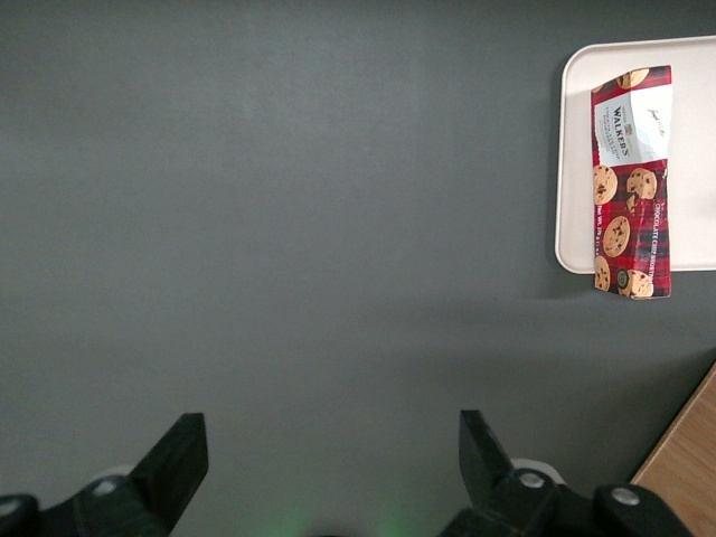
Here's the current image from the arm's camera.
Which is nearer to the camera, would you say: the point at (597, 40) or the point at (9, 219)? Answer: The point at (597, 40) sits closer.
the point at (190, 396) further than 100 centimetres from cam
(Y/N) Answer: N
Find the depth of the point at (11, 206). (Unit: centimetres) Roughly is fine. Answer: I'd say 59 centimetres.
